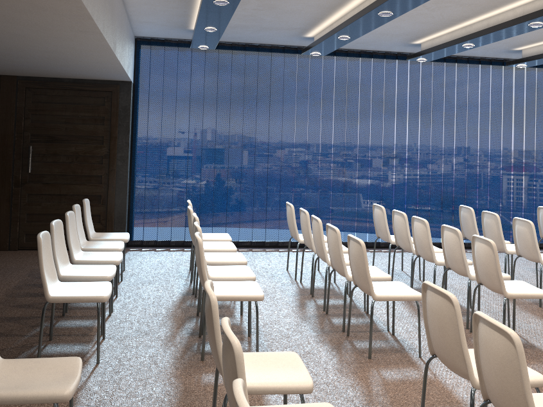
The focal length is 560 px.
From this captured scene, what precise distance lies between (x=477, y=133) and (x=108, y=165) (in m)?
5.88

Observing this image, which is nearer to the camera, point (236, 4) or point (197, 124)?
point (236, 4)

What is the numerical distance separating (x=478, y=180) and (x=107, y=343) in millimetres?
6794

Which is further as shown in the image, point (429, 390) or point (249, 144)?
point (249, 144)

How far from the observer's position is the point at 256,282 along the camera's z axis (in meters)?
4.80

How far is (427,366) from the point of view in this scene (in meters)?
3.46

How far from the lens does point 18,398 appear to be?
2.63 m

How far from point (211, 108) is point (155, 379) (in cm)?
514

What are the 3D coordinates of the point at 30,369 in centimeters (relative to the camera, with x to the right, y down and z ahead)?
(-121, 83, 294)

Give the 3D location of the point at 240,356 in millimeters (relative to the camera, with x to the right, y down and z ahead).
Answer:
(-119, 563, 2197)

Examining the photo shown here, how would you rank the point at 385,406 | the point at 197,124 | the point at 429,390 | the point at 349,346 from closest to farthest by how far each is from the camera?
the point at 385,406 < the point at 429,390 < the point at 349,346 < the point at 197,124

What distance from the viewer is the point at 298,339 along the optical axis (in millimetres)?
4936

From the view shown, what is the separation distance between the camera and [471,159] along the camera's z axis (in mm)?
9298

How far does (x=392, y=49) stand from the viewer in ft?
28.1

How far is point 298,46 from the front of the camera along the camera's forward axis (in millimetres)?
8638

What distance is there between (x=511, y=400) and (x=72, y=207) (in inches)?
183

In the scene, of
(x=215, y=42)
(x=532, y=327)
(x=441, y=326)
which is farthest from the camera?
(x=215, y=42)

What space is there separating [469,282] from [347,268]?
3.64 feet

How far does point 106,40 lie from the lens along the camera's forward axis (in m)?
4.62

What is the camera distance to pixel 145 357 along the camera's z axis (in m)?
4.39

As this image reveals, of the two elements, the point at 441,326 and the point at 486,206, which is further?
the point at 486,206

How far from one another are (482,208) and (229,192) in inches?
164

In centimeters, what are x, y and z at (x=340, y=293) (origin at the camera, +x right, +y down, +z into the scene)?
(76, 97, 646)
